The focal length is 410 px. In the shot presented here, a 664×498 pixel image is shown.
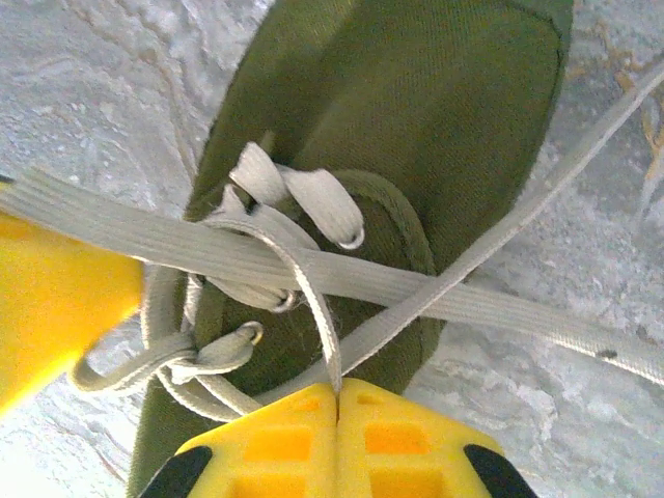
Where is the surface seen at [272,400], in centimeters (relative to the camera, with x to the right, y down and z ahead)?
(-1.7, 4.2, 11.1)

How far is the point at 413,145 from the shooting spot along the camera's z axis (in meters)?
0.110

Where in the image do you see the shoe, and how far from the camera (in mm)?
[436,114], 109 mm

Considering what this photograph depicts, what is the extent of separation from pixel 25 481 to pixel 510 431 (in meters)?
0.249

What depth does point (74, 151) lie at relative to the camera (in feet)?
0.670

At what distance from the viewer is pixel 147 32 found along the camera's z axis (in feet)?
0.619

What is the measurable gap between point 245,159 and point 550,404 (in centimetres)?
12.7

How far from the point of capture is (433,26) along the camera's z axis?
0.364 ft

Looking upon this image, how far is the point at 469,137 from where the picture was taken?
0.357 ft

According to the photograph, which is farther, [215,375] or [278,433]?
[215,375]

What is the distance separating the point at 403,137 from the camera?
4.35 inches

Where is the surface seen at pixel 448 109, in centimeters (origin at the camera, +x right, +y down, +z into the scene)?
(3.1, -3.8, 10.9)

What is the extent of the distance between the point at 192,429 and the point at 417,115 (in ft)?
0.395

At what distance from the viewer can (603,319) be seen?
131 millimetres

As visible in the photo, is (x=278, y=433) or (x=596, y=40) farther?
(x=596, y=40)

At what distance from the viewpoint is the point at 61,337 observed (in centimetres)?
8.1

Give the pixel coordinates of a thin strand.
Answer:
(324, 322)
